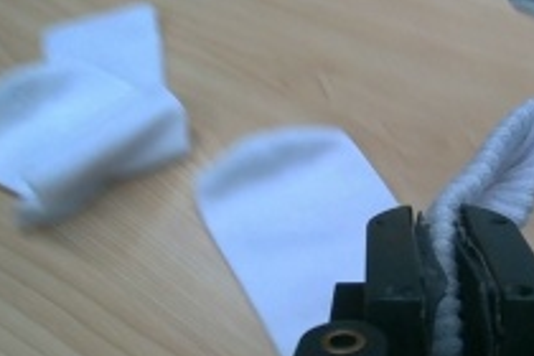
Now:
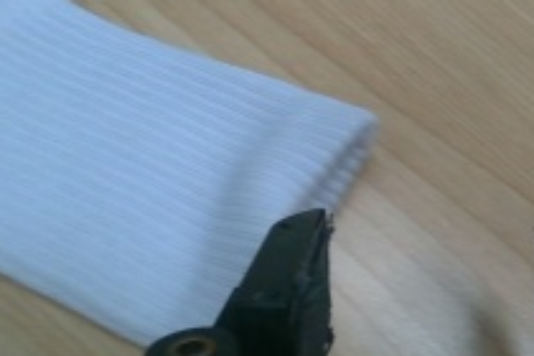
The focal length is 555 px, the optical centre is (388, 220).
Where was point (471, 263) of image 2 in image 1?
out of view
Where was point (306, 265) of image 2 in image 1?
on the gripper
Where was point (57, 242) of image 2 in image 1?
out of view
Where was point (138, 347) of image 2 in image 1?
out of view
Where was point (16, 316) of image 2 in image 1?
out of view
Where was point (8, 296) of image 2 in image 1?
out of view
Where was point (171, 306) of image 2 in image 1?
out of view
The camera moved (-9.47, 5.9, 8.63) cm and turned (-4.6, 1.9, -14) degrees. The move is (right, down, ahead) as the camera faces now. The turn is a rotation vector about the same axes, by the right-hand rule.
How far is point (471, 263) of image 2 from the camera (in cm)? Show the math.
Match in image 1: out of view, so can't triangulate
Estimated depth: about 13.3 cm
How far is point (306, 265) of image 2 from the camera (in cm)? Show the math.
Match in image 1: it moves with the camera, so can't triangulate
Estimated depth: about 8.0 cm
